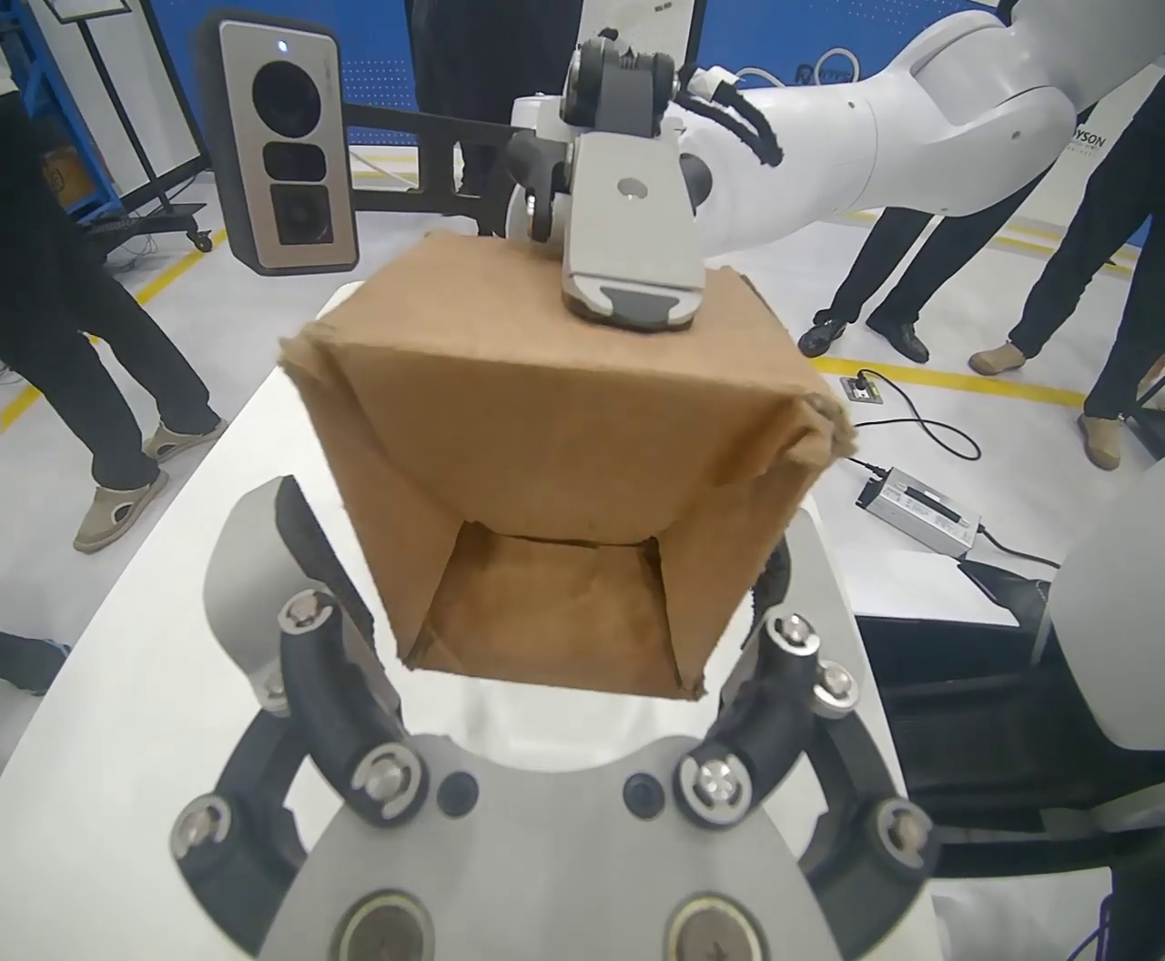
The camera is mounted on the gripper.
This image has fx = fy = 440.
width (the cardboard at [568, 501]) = 6.6 cm
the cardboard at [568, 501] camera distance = 7.2 cm
